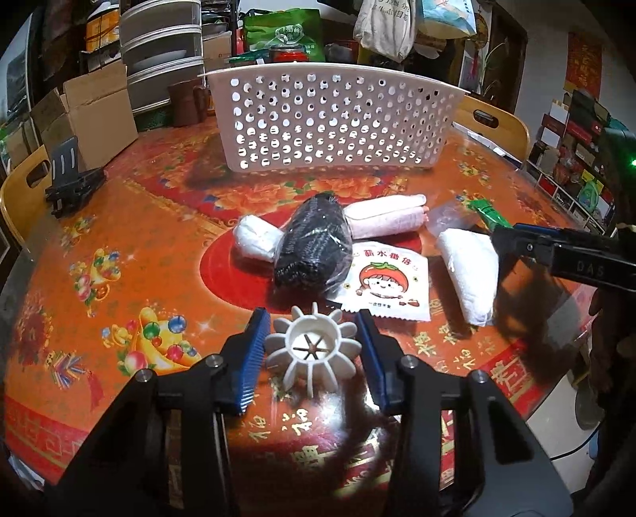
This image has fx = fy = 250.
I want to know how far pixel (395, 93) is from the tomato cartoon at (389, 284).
19 cm
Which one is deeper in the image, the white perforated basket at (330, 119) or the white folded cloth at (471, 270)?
The white perforated basket
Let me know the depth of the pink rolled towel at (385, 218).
18 cm
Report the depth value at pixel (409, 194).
25 cm
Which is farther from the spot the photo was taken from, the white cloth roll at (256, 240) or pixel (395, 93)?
Pixel (395, 93)
